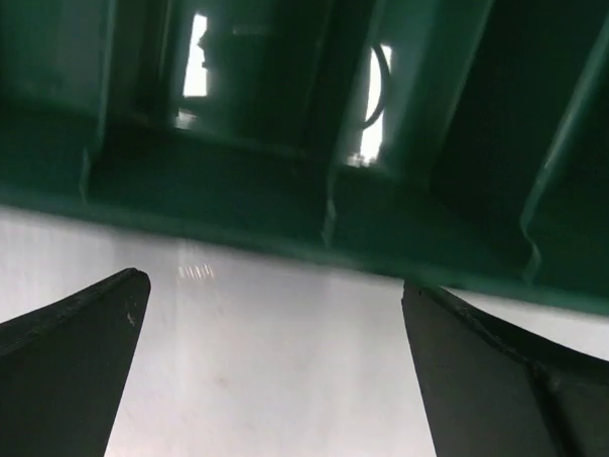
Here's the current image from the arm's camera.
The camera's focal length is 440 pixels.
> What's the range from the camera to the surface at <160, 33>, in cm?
15.9 centimeters
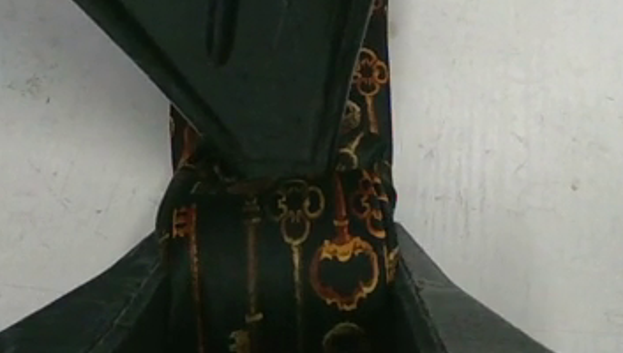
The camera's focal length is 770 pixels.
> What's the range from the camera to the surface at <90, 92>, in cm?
16.8 centimeters
